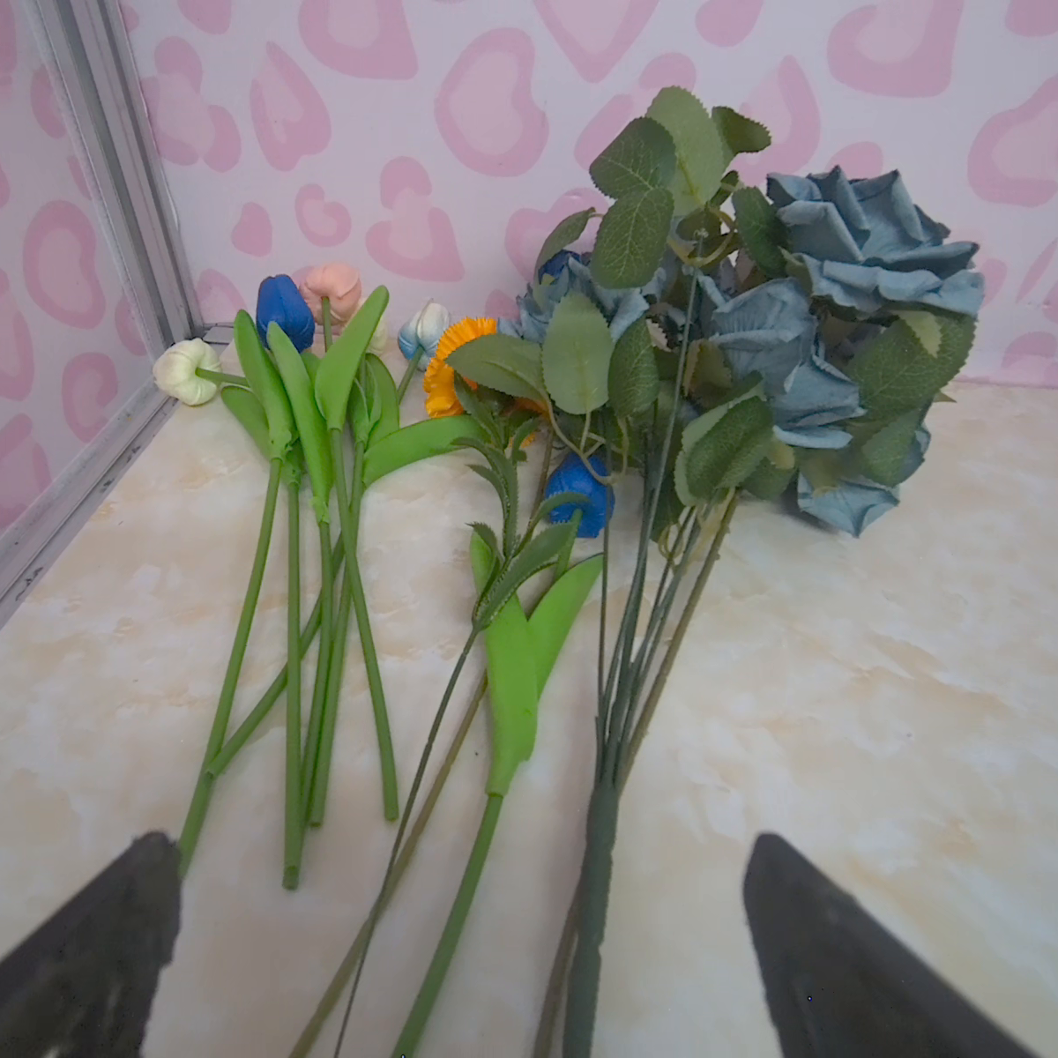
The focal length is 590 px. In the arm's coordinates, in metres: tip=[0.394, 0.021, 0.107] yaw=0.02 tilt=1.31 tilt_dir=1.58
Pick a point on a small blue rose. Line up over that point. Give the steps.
Small blue rose: at (584, 486)
Spot straight below the gripper: (441, 1024)
Error right in the image: about 0.064 m
Error up in the image: about 0.177 m
Image right, in the arm's axes = (cos(yaw), sin(yaw)) = (cos(0.02), sin(0.02)) = (1.000, 0.020)
Image up, in the arm's axes = (-sin(yaw), cos(yaw)) = (-0.020, 1.000)
Move = error right * image right + error up * image up = 0.064 * (1.000, 0.020) + 0.177 * (-0.020, 1.000) = (0.060, 0.178) m
Target = tip + move = (0.394, 0.021) + (0.060, 0.178) = (0.454, 0.199) m
Distance to move = sqrt(0.060^2 + 0.178^2) = 0.188 m
Lined up already (within 0.02 m)? 0.188 >= 0.02, so no
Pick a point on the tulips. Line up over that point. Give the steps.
Tulips: at (308, 439)
Spot straight below the gripper: (441, 1024)
Error right in the image: about -0.069 m
Error up in the image: about 0.215 m
Image right, in the arm's axes = (cos(yaw), sin(yaw)) = (cos(0.02), sin(0.02)) = (1.000, 0.020)
Image up, in the arm's axes = (-sin(yaw), cos(yaw)) = (-0.020, 1.000)
Move = error right * image right + error up * image up = -0.069 * (1.000, 0.020) + 0.215 * (-0.020, 1.000) = (-0.073, 0.214) m
Target = tip + move = (0.394, 0.021) + (-0.073, 0.214) = (0.321, 0.235) m
Distance to move = sqrt((-0.073)^2 + 0.214^2) = 0.226 m
Lined up already (within 0.02 m)? 0.226 >= 0.02, so no
